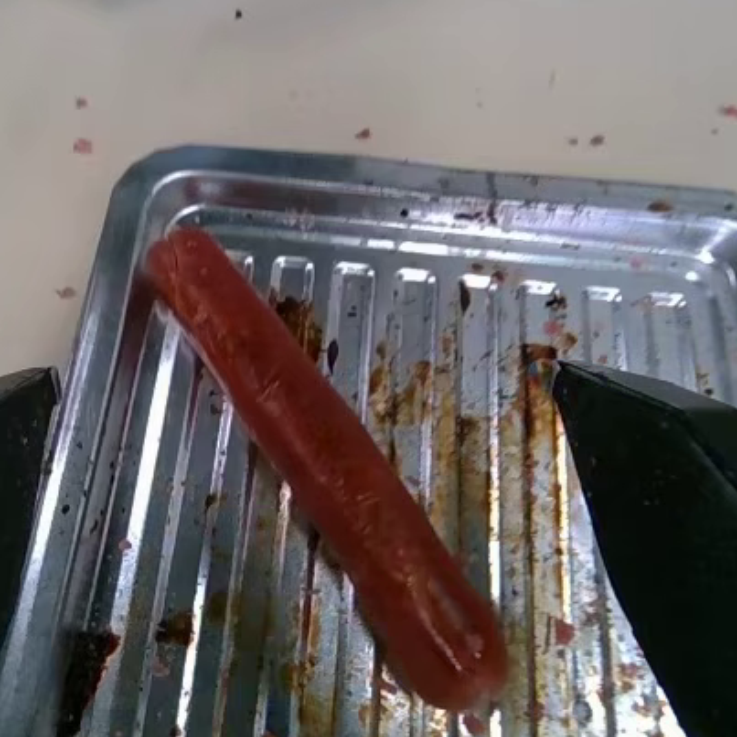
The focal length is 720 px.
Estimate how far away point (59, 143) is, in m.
0.162
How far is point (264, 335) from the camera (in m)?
0.132
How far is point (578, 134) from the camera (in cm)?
16.6
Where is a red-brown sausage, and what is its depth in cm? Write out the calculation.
Position in the image: (322, 459)
Edges: (181, 228), (483, 703)
Span in the image = sqrt((483 - 181)**2 + (703 - 228)**2) = 563 px
Real span ~ 10.0 cm
Depth = focal length * real span / span in the image = 720 * 10.0 / 563 = 12.8 cm
